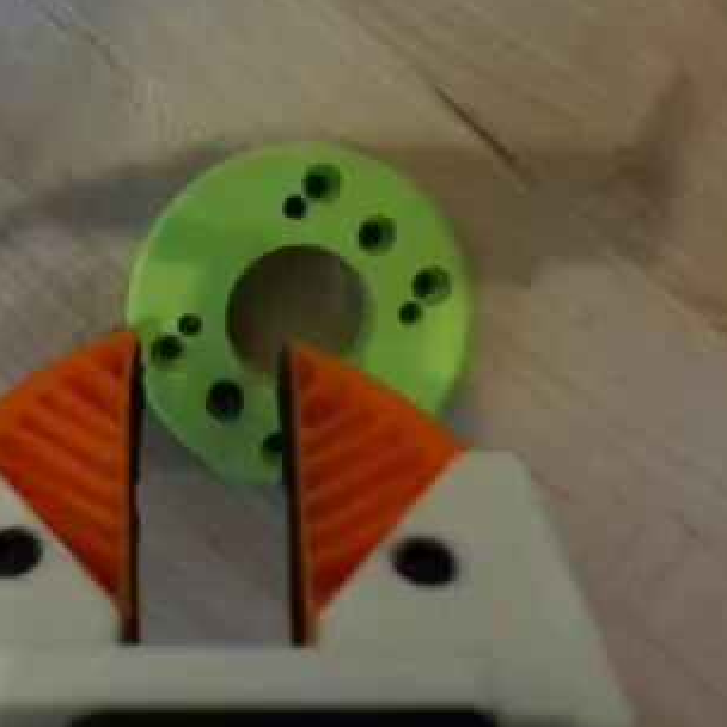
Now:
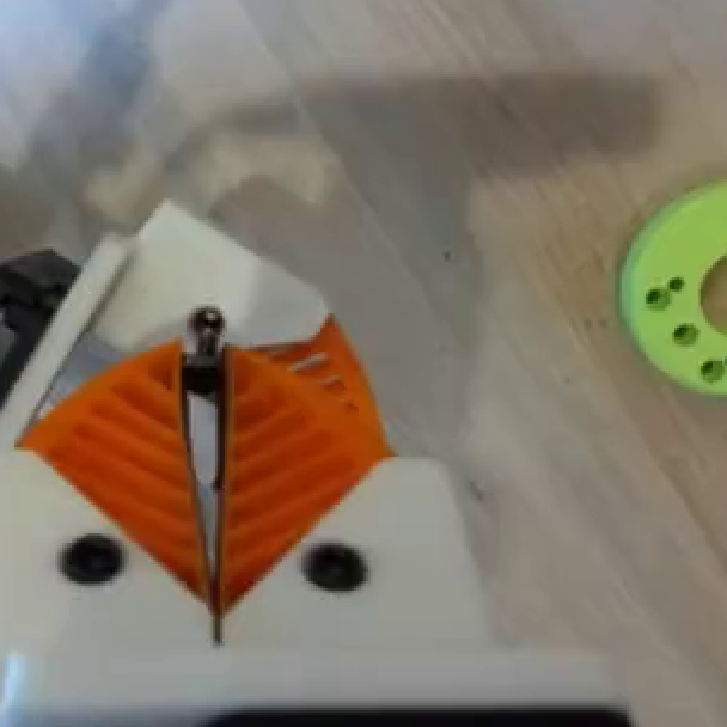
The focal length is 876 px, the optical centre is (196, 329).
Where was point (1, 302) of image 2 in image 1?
out of view
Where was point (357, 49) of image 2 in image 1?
out of view
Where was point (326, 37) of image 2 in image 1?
out of view
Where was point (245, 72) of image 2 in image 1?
out of view
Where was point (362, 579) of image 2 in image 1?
on the gripper
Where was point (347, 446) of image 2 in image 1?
on the gripper
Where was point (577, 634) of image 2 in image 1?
out of view
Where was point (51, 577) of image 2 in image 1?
on the gripper
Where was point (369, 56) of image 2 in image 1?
out of view
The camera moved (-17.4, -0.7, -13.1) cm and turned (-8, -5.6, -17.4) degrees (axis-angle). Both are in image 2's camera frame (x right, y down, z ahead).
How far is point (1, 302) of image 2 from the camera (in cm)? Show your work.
In image 1: out of view, so can't triangulate
Depth ~ 21.5 cm
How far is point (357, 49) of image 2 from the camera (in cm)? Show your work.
In image 1: out of view, so can't triangulate
Depth ~ 36.8 cm
